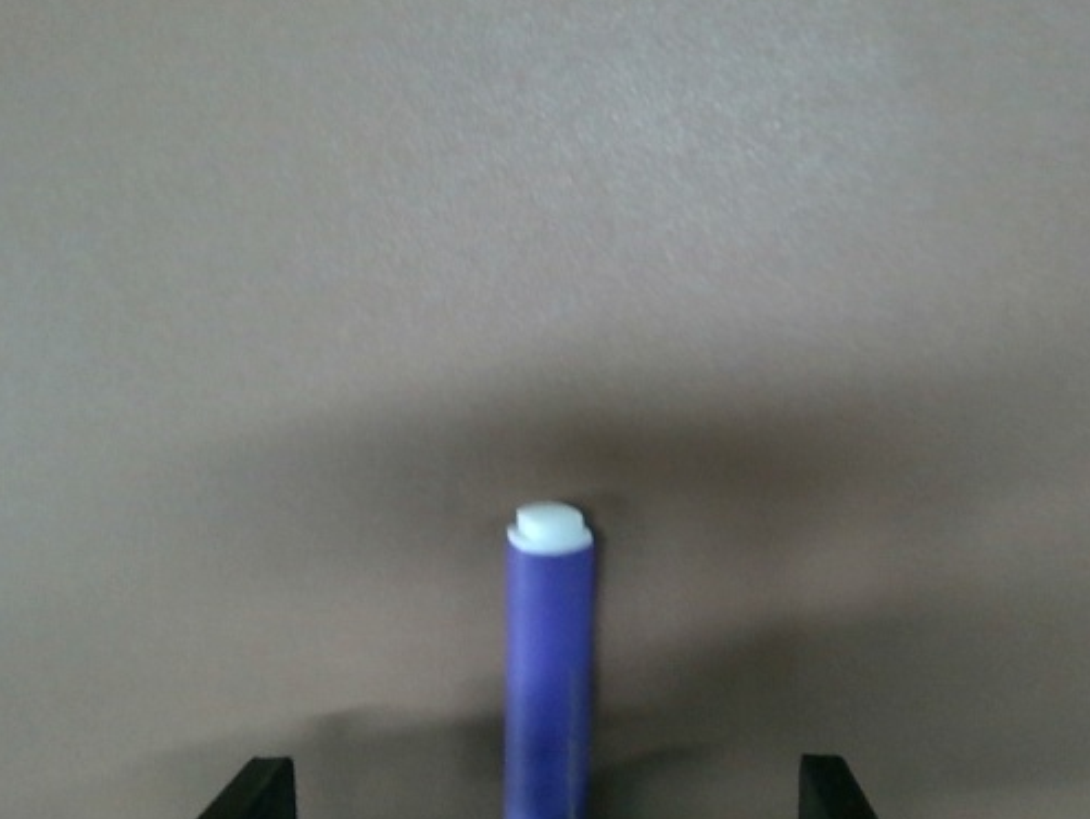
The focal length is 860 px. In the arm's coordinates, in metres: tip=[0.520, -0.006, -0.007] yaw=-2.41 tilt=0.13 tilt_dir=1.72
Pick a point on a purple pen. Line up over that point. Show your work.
Purple pen: pixel (548, 537)
Where the gripper would land: (548, 776)
Error right in the image ≈ 0.002 m
Error up in the image ≈ 0.050 m
Image right, in the arm's axes = (cos(yaw), sin(yaw)) = (cos(-2.41), sin(-2.41)) = (-0.744, -0.668)
Image up, in the arm's axes = (-sin(yaw), cos(yaw)) = (0.668, -0.744)
Move = error right × image right + error up × image up = 0.002 × (-0.744, -0.668) + 0.050 × (0.668, -0.744) = (0.032, -0.039) m
Target = tip + move = (0.520, -0.006) + (0.032, -0.039) = (0.552, -0.045) m
Distance to move = √(0.032² + (-0.039)²) = 0.050 m
Already lined up (within 0.02 m)? 0.050 ≥ 0.02, so no
